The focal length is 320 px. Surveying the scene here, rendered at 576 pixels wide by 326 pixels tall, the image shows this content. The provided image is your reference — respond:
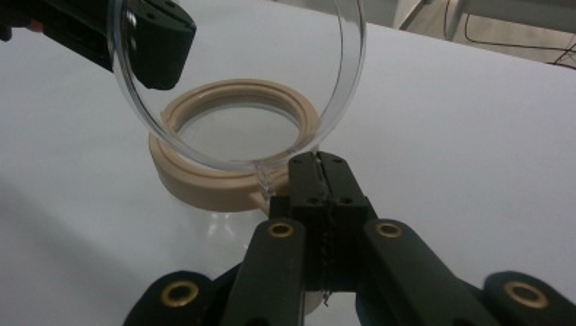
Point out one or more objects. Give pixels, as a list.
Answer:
- jar (231, 141)

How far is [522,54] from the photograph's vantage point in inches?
67.68

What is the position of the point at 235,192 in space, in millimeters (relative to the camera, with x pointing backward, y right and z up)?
(-123, -20, -12)

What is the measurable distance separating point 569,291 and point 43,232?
337mm

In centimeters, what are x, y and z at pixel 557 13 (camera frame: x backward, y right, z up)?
(-129.2, 111.2, 61.6)

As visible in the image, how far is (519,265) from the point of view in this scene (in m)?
0.198

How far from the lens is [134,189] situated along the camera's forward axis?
0.795ft

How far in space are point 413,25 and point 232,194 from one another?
2.145 meters

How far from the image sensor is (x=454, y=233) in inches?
8.41

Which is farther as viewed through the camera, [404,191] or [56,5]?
[404,191]

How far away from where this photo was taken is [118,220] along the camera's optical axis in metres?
0.223

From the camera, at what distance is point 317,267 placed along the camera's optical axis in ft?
0.262

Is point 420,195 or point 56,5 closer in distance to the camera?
point 56,5

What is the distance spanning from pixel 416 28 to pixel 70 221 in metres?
2.104

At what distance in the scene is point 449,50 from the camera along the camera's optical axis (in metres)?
0.394

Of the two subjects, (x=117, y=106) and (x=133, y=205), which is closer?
(x=133, y=205)

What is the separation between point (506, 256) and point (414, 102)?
6.60 inches

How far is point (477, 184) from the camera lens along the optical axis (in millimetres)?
243
